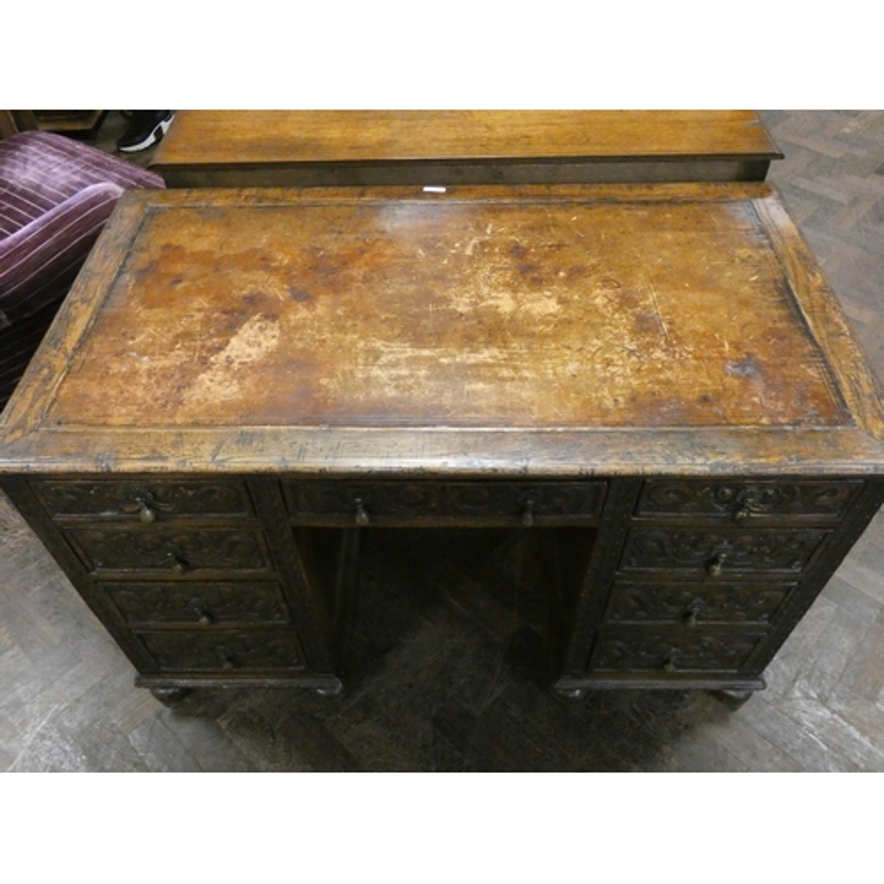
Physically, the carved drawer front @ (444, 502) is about 0.4 m in length.
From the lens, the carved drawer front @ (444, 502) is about 1.3 m away.
